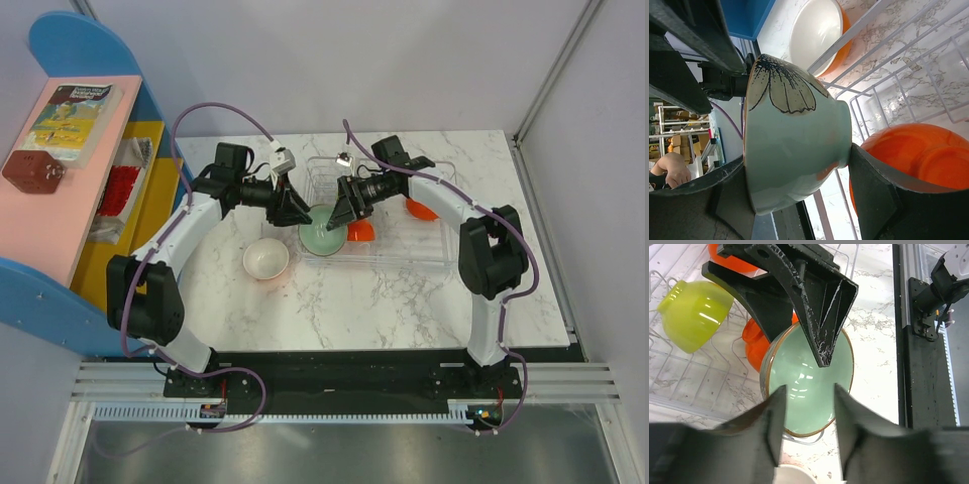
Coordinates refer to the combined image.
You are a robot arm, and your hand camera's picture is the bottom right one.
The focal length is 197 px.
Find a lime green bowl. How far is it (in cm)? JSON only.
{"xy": [694, 314], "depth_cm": 24.7}
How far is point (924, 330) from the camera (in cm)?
50.1
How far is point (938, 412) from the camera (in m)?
0.431
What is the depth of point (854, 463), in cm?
7.3
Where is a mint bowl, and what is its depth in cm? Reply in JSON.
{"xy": [809, 379], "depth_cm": 22.0}
